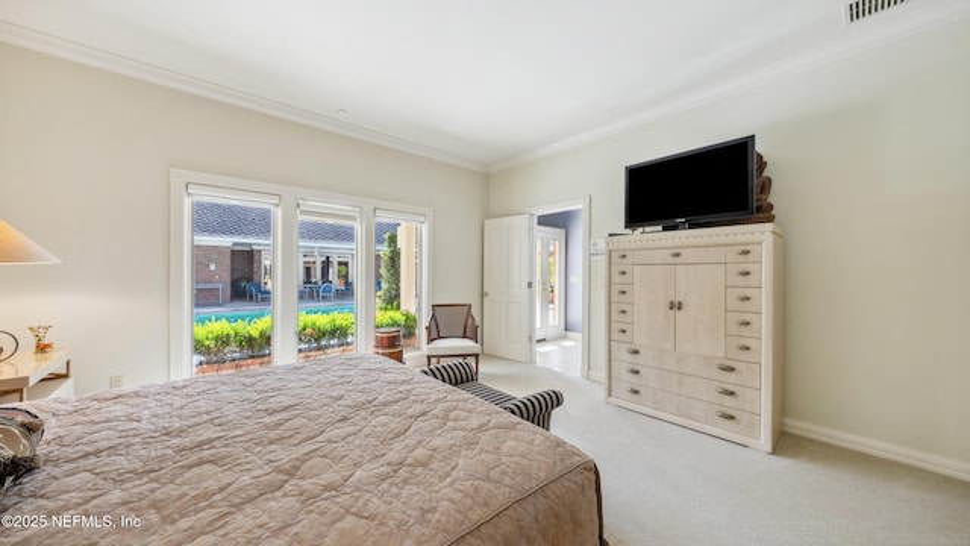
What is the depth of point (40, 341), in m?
2.34
